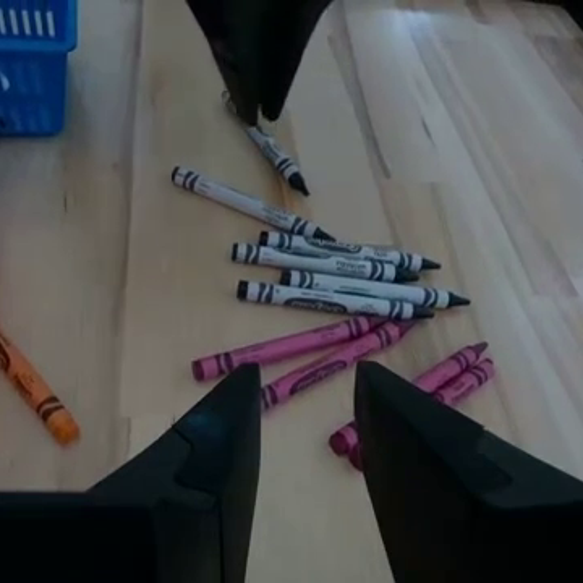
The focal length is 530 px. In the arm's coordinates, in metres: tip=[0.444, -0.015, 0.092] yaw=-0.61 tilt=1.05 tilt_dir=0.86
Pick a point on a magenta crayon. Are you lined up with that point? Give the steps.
Magenta crayon: at (287, 347)
Spot straight below the gripper: (239, 518)
Error right in the image ≈ 0.018 m
Error up in the image ≈ 0.067 m
Image right, in the arm's axes = (cos(yaw), sin(yaw)) = (cos(-0.61), sin(-0.61)) = (0.820, -0.573)
Image up, in the arm's axes = (-sin(yaw), cos(yaw)) = (0.573, 0.820)
Move = error right × image right + error up × image up = 0.018 × (0.820, -0.573) + 0.067 × (0.573, 0.820) = (0.053, 0.045) m
New position = tip + move = (0.444, -0.015) + (0.053, 0.045) = (0.497, 0.030) m
Length of the move = √(0.053² + 0.045²) = 0.070 m
Lined up (within 0.02 m)? 0.070 ≥ 0.02, so no
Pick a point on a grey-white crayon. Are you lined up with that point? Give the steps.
Grey-white crayon: at (258, 292)
Spot straight below the gripper: (239, 518)
Error right in the image ≈ 0.006 m
Error up in the image ≈ 0.094 m
Image right, in the arm's axes = (cos(yaw), sin(yaw)) = (cos(-0.61), sin(-0.61)) = (0.820, -0.573)
Image up, in the arm's axes = (-sin(yaw), cos(yaw)) = (0.573, 0.820)
Move = error right × image right + error up × image up = 0.006 × (0.820, -0.573) + 0.094 × (0.573, 0.820) = (0.059, 0.074) m
New position = tip + move = (0.444, -0.015) + (0.059, 0.074) = (0.503, 0.059) m
Length of the move = √(0.059² + 0.074²) = 0.095 m
Lined up (within 0.02 m)? 0.095 ≥ 0.02, so no
